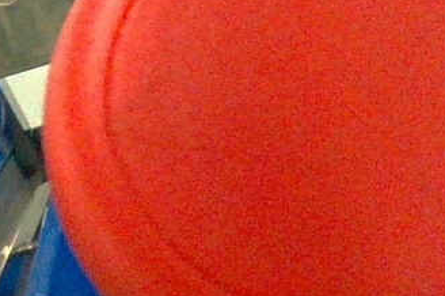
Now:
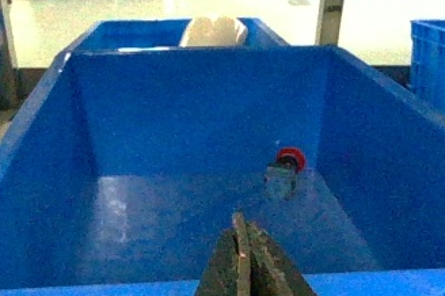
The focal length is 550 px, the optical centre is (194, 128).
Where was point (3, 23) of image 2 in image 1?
[1, 89]
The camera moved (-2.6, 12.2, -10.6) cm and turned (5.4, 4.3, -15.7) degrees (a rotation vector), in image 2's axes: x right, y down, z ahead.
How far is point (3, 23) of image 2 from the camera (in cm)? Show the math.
Match in image 1: (1, 89)
Lens distortion: small
Corrected for the turn = (1, 89) rotated by (-5.4, -4.3, 15.7) degrees = (-33, 82)
Shift in y = 82 - 23 = 59 px
Pixels from centre = 82 - 128 = -46 px
Depth = (focal length * move down - pixels from centre * move ahead) / shift = (550 * 12.2 - (-46) * (-10.6)) / 59 = (6710 - 487.6) / 59 = 6222.4 / 59 = 105.5 cm
